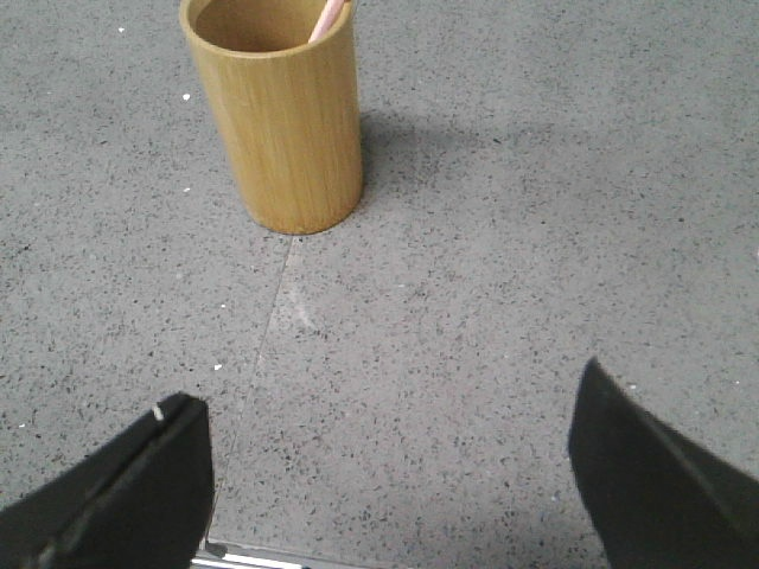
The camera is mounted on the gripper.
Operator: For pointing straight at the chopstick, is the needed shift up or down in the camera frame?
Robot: Shift up, then it points at the chopstick.
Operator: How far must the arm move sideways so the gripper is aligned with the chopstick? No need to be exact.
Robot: That's 32 millimeters left.
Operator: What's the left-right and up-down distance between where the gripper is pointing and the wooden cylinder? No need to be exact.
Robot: 48 millimeters left and 52 millimeters up should do it.
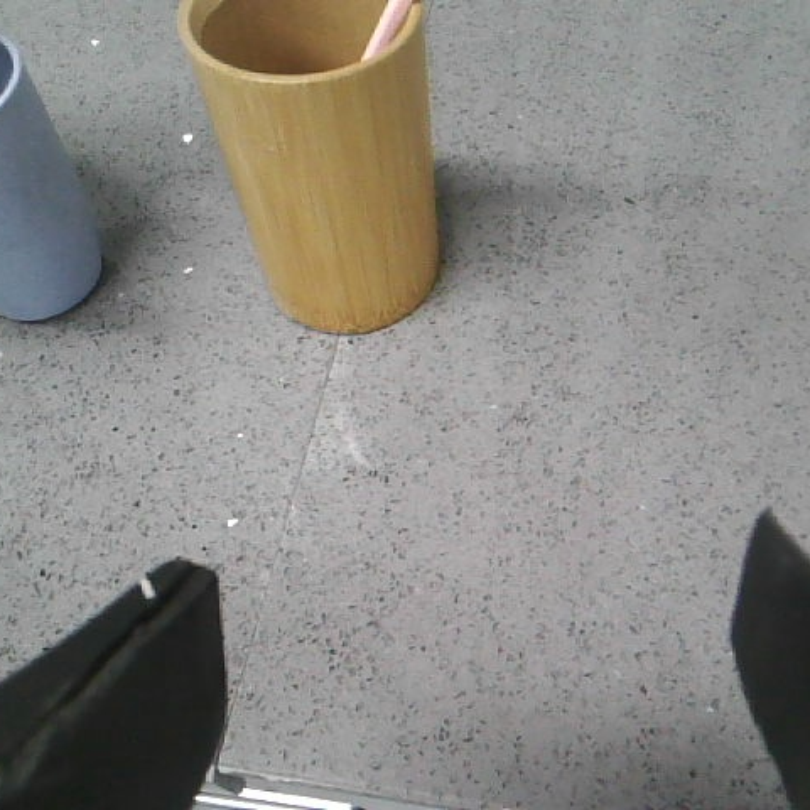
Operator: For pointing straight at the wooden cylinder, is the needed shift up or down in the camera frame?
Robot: Shift up, then it points at the wooden cylinder.
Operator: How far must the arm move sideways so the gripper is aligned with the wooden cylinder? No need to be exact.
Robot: That's 49 millimeters left.
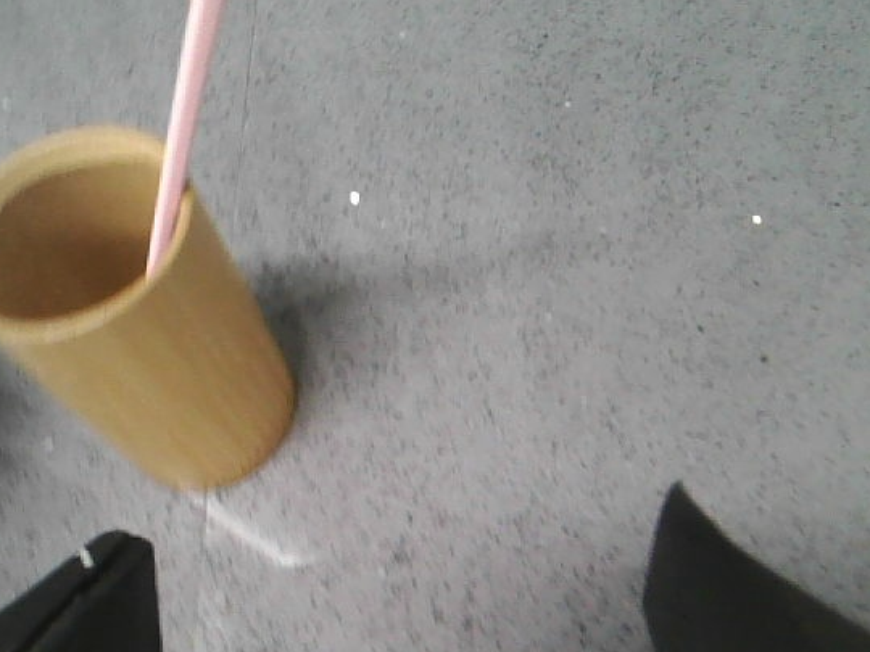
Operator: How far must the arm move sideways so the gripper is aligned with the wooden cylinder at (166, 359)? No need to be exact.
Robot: That's 75 millimeters left.
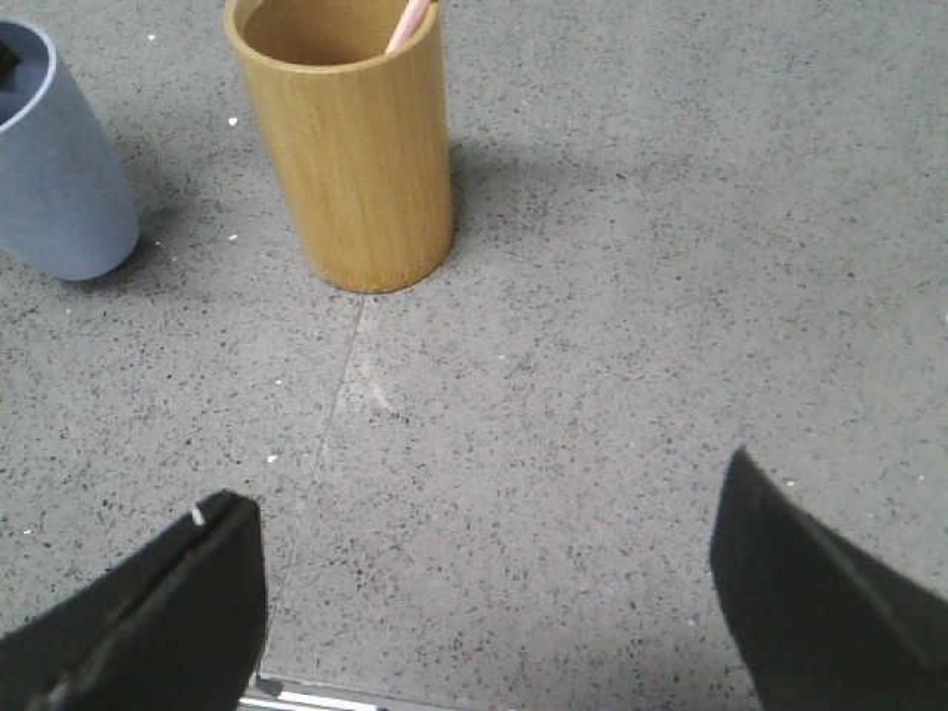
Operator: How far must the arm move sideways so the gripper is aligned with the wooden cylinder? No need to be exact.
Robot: That's 48 millimeters left.
